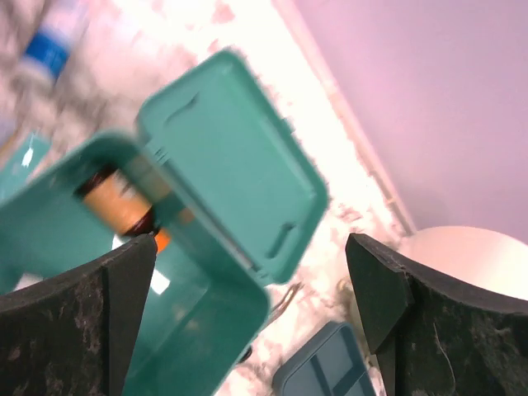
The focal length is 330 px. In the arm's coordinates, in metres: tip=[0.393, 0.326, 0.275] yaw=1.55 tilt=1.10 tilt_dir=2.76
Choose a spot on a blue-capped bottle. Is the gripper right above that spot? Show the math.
Blue-capped bottle: pixel (61, 30)
Going straight down, the gripper lands at: (126, 236)
Gap right in the picture ≈ -0.073 m
Gap up in the picture ≈ 0.187 m
Picture right, in the arm's axes = (cos(yaw), sin(yaw)) = (cos(1.55), sin(1.55)) = (0.021, 1.000)
Picture up, in the arm's axes = (-sin(yaw), cos(yaw)) = (-1.000, 0.021)
Move = gap right · picture right + gap up · picture up = -0.073 · (0.021, 1.000) + 0.187 · (-1.000, 0.021) = (-0.189, -0.069) m
New position = tip + move = (0.393, 0.326) + (-0.189, -0.069) = (0.204, 0.257) m
Length of the move = √((-0.189)² + (-0.069)²) = 0.201 m
Lined up (within 0.02 m)? 0.201 ≥ 0.02, so no
